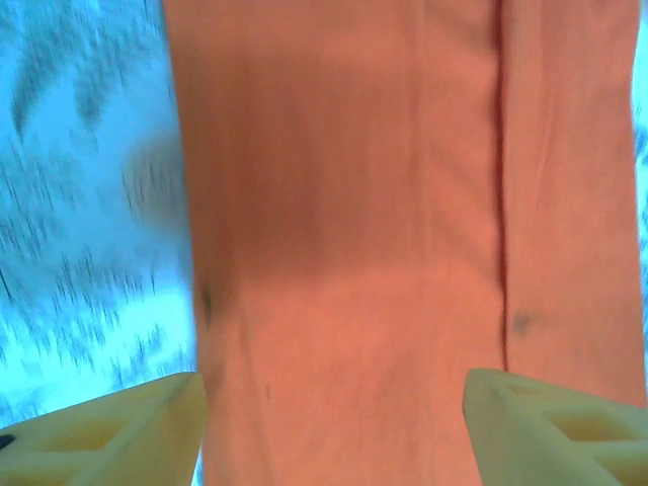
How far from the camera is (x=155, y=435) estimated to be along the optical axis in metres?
0.069

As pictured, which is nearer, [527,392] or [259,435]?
[527,392]

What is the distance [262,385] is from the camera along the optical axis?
0.163m

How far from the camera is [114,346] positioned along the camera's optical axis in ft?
0.484

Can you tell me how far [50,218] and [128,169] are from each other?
0.105 ft

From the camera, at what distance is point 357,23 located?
17.5 centimetres

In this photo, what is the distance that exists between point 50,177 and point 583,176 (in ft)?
0.821

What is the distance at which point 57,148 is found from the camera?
0.142 metres

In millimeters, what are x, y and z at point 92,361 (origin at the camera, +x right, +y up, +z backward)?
(-87, -44, -145)

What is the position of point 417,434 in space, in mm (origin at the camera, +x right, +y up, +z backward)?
(42, -89, -183)

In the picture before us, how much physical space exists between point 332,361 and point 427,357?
1.85 inches

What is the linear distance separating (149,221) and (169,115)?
0.042 meters

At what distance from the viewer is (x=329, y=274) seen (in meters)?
0.171

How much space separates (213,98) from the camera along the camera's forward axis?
0.517ft

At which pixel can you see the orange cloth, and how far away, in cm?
[344, 234], 17.3 cm

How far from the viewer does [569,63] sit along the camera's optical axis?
20.9 cm

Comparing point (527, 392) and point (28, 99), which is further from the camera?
point (28, 99)

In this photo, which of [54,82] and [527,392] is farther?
[54,82]
